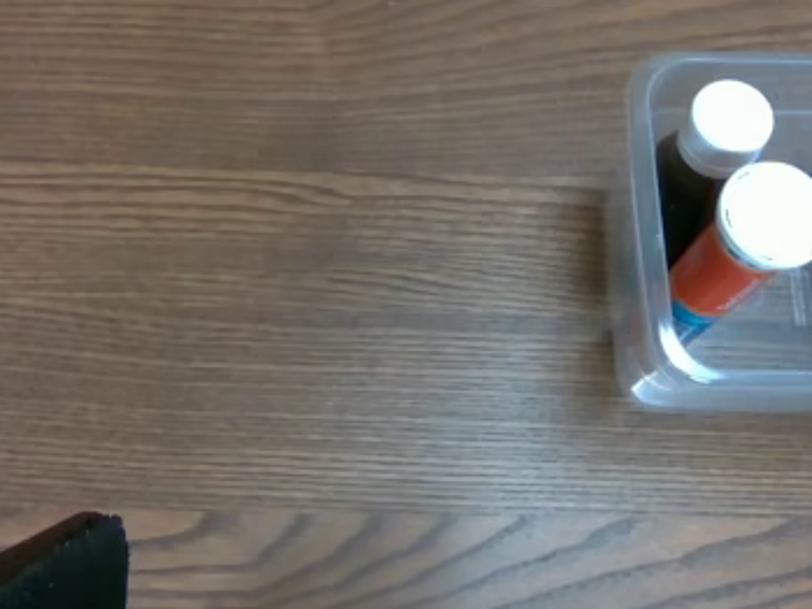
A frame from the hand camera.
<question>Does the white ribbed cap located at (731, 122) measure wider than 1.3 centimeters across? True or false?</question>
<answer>true</answer>
